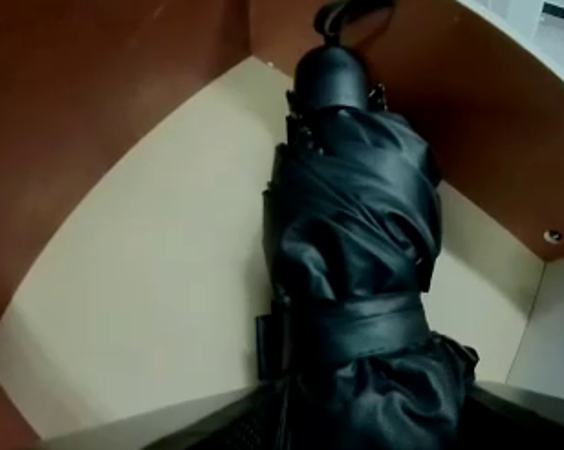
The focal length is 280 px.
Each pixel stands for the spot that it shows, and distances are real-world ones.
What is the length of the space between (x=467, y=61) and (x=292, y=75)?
119 mm

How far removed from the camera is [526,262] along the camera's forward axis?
0.135m

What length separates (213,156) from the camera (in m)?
0.165

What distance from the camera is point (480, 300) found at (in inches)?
5.01

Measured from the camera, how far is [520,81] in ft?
0.274

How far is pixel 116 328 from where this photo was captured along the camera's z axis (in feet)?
0.427

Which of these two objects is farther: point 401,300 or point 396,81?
point 396,81

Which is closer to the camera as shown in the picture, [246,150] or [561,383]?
[561,383]

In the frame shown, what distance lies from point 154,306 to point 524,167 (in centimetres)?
20.1

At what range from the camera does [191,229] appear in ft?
0.486

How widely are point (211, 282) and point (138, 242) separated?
0.046 meters

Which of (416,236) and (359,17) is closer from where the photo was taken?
(416,236)

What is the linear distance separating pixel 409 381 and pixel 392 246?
0.048 metres

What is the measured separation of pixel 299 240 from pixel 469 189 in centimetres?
12.0

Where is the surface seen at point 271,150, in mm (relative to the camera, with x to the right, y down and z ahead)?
(-7, -43, 164)

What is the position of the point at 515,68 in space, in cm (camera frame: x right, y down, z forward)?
(9.2, -7.1, 8.2)

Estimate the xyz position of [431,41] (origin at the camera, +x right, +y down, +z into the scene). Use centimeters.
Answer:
(6.2, -8.6, 10.2)

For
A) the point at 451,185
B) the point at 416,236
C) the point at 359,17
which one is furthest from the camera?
the point at 451,185

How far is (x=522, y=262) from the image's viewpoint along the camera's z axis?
0.443ft

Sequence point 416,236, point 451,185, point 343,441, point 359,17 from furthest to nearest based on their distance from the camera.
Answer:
point 451,185, point 359,17, point 416,236, point 343,441

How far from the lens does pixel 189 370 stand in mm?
122

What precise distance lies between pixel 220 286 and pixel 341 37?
0.142 metres

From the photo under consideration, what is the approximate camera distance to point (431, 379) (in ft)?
0.245
